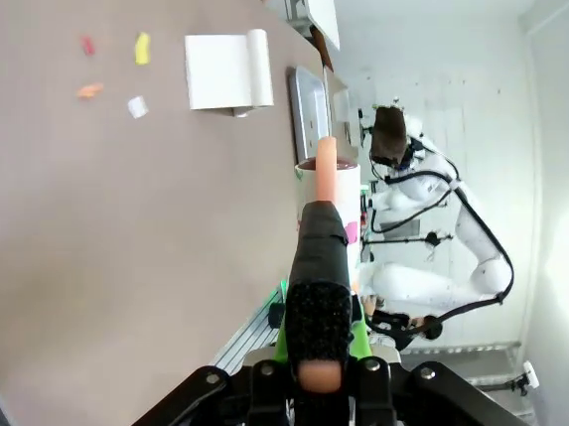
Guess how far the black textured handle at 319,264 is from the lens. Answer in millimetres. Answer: Approximately 109 mm
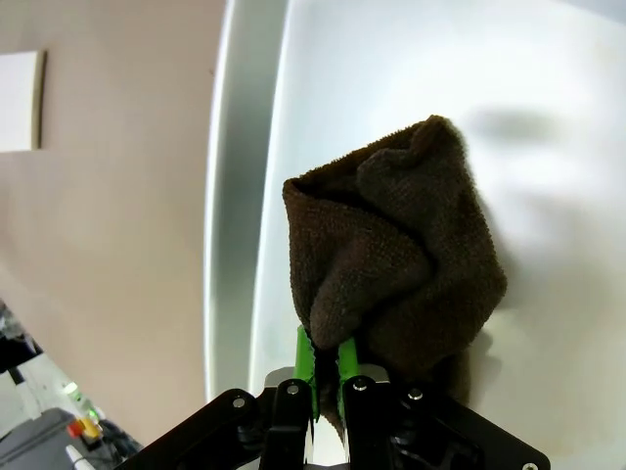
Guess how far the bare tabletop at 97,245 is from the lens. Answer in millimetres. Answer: Approximately 265 mm
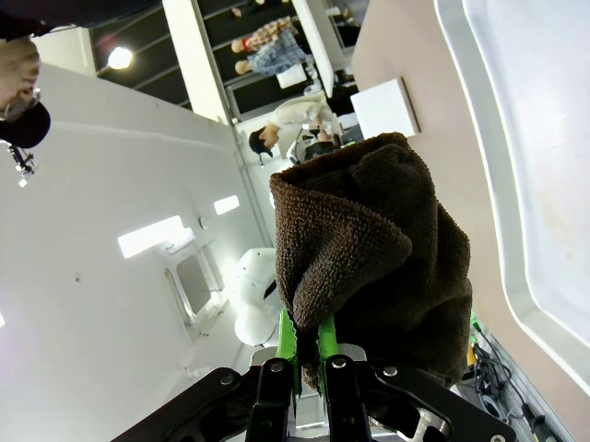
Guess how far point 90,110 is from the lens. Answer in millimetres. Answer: Approximately 2328 mm
